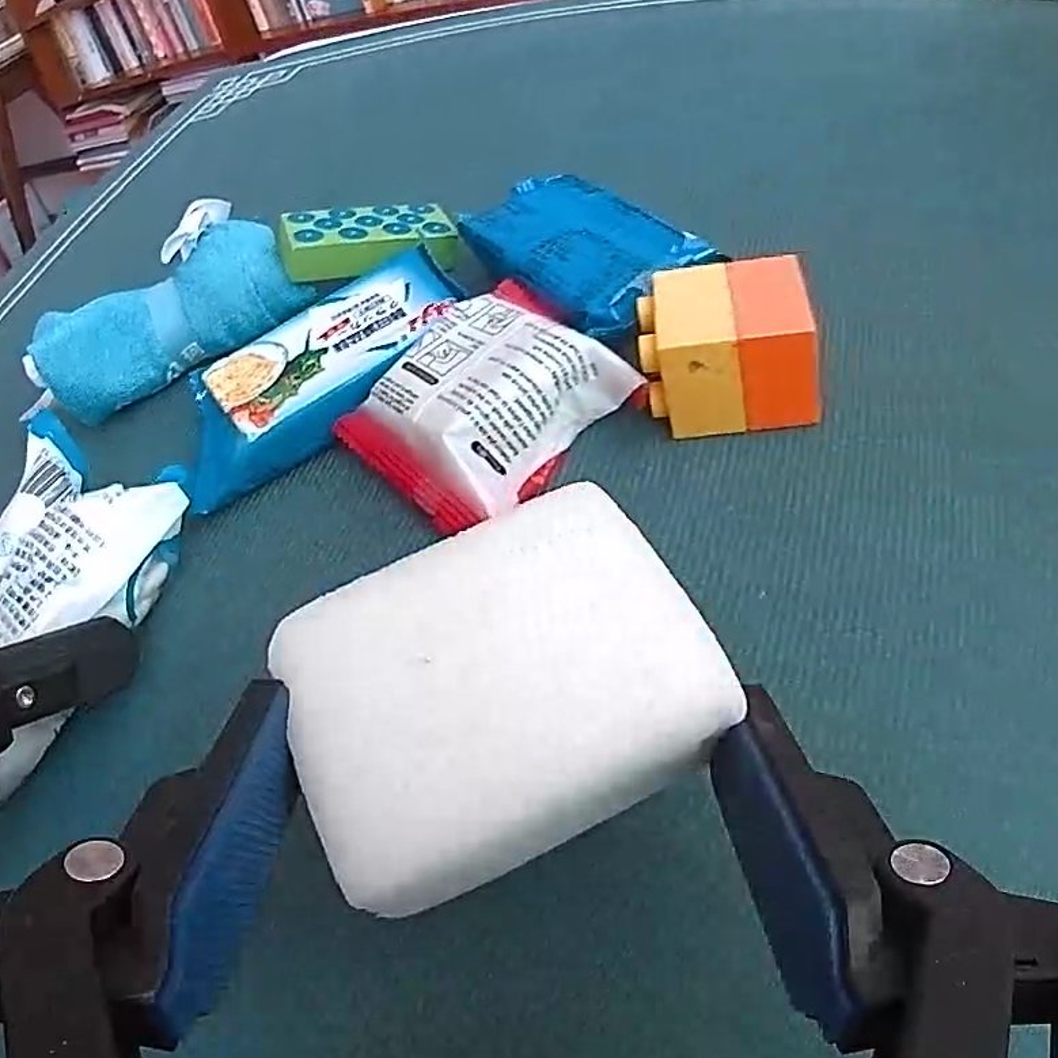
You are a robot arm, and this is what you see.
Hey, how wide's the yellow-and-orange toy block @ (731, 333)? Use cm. about 4.3cm
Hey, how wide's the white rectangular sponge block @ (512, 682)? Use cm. about 5.8cm
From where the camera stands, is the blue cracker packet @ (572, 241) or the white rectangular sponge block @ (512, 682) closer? the white rectangular sponge block
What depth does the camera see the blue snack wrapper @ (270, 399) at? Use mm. about 237mm
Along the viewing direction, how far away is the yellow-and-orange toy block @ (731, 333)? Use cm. about 18.6cm
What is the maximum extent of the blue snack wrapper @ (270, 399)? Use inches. about 3.6in
